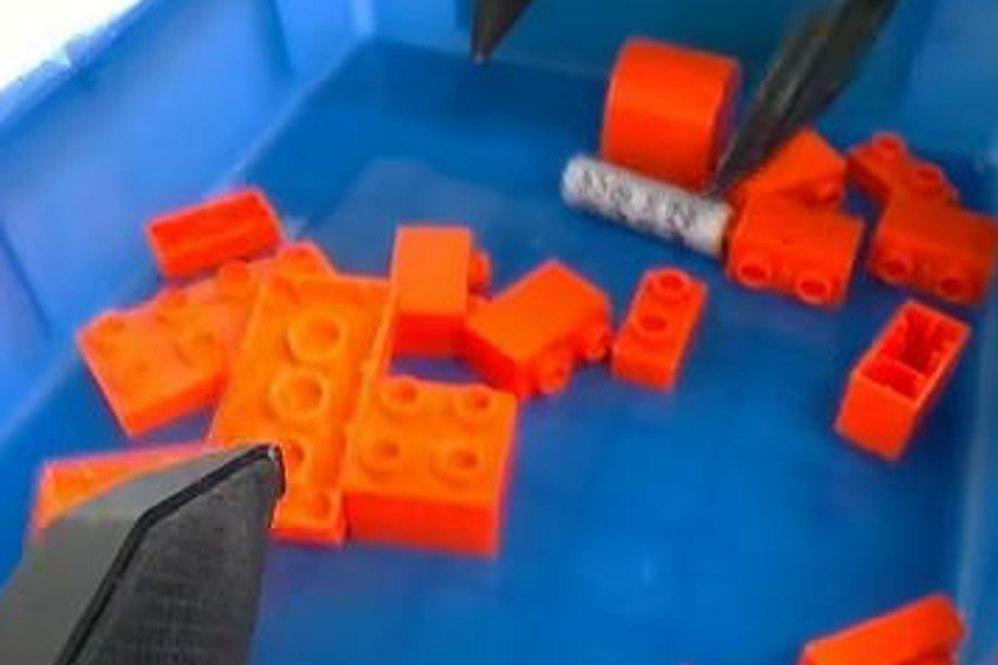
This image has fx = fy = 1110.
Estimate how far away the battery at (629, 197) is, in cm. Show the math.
Physical size ≈ 4.6 cm
Edge pixels: (562, 174), (725, 232)
Size in pixels = sqrt((725 - 562)^2 + (232 - 174)^2) = 173 px
Depth = focal length * physical size / size in pixels = 1110 * 4.6 / 173 = 29.5 cm
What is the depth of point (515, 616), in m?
0.213
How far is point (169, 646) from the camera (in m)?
0.075
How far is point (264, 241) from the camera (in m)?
0.269
